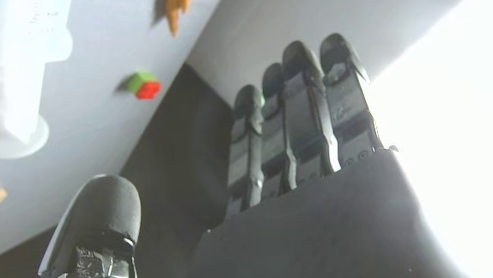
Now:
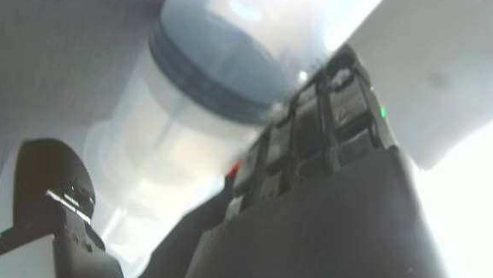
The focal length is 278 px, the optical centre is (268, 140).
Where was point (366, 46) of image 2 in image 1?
out of view
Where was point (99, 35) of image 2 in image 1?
out of view
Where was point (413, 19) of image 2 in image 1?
out of view
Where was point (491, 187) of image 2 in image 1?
[412, 117]
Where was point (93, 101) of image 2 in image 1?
out of view
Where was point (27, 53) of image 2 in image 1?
out of view
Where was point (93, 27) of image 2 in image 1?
out of view
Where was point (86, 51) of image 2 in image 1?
out of view
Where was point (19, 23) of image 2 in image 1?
out of view
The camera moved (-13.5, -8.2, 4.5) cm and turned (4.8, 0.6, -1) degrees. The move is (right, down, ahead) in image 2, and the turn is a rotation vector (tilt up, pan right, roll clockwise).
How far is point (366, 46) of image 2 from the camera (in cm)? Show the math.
Same point in image 1: out of view, so can't triangulate
Depth by eye ~ 49.9 cm
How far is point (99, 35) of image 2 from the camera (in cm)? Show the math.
Same point in image 1: out of view, so can't triangulate
Depth by eye ~ 11.3 cm
